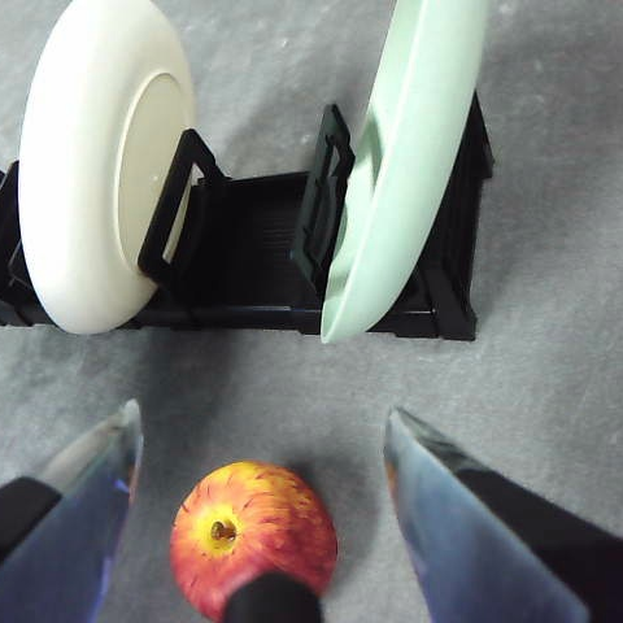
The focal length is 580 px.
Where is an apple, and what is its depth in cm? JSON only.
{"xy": [251, 522], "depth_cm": 24.9}
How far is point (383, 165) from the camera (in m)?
0.186
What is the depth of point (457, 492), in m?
0.097
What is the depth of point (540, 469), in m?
0.266
